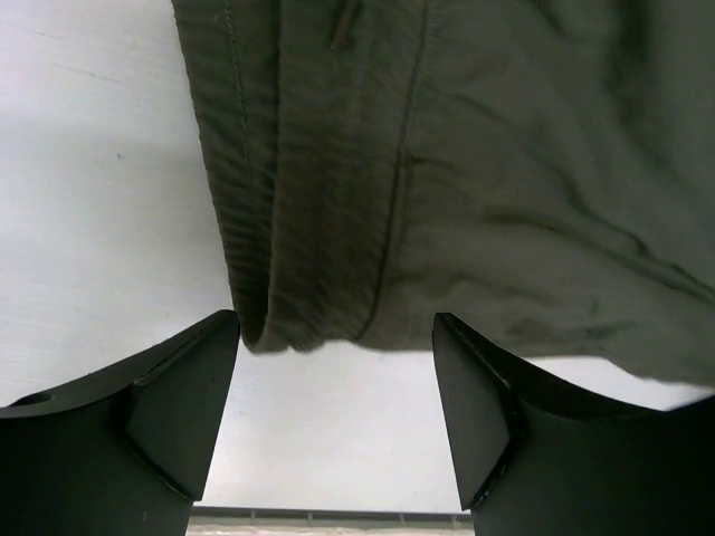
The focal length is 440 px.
The shorts seen at [325, 223] closer than 3 cm to the fingertips? True or false?
Answer:
False.
